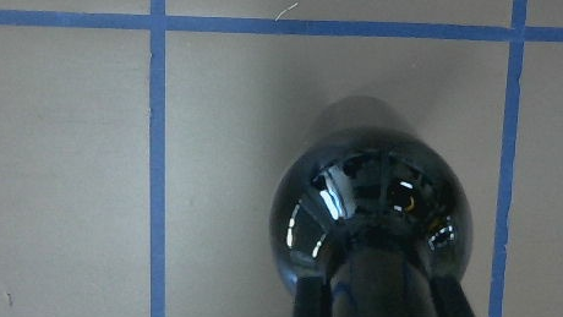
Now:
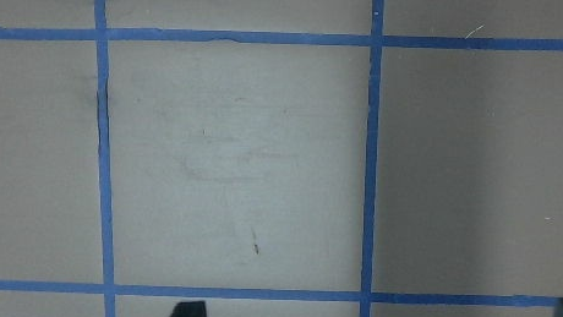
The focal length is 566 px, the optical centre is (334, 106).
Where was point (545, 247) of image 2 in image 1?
hidden
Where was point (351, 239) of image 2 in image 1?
[136, 284]
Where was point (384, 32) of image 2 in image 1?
[168, 12]
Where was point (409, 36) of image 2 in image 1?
[201, 16]
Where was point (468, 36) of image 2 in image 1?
[278, 16]
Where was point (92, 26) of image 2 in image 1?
out of view
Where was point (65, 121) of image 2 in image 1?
out of view
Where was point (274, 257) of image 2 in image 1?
[35, 309]
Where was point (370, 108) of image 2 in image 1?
[153, 111]
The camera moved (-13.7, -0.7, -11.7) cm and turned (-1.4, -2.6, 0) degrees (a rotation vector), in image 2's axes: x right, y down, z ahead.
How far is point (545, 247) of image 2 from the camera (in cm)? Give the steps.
Match in image 1: hidden, so can't triangulate
Depth by eye ≈ 52.1 cm
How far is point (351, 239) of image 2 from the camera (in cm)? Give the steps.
Match in image 1: (136, 284)
Lens distortion: small
Corrected for the turn = (136, 284) rotated by (1.4, 2.6, 0) degrees = (166, 266)
Shift in x = 166 - 351 = -185 px
Pixels from centre = 166 - 334 = -168 px
Depth = (focal length · move right - pixels from centre · move ahead) / shift = (566 · (-13.7) - (-168) · (-11.7)) / (-185) = (-7754.2 - 1965.6) / (-185) = -9719.8 / (-185) = 52.5 cm
